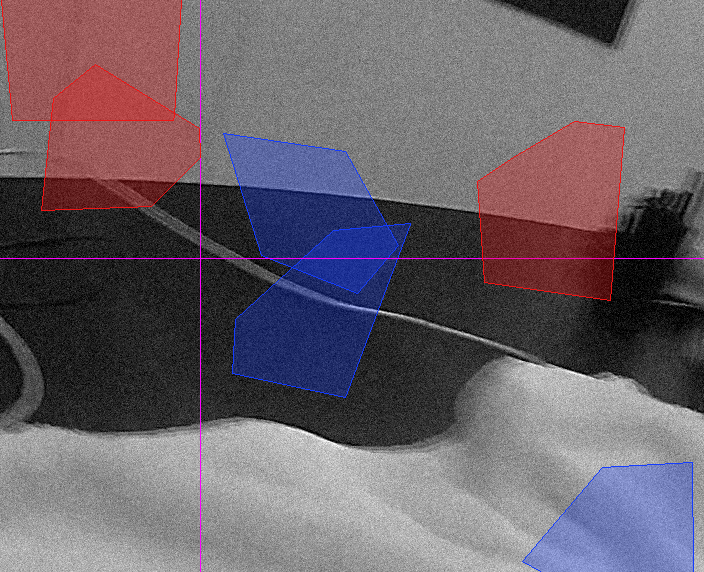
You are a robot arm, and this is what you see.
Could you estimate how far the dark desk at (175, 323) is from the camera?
43.3 centimeters.
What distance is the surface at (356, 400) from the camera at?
Estimated at 41.4 centimeters.
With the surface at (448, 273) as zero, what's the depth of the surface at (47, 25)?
About 97.5 centimeters further away.
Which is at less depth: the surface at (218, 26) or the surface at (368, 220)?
Pretty sure it's the surface at (368, 220).
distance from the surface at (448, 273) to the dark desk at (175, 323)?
About 25.9 centimeters apart.
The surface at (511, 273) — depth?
It's about 66.9 centimeters away.
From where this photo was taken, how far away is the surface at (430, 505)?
About 31.3 centimeters from the camera.
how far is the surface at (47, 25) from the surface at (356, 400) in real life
Roughly 152.1 centimeters in a straight line.
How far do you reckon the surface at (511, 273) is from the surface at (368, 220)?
Estimated: 13.3 centimeters.
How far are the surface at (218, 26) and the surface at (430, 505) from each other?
That's roughly 170.1 centimeters.
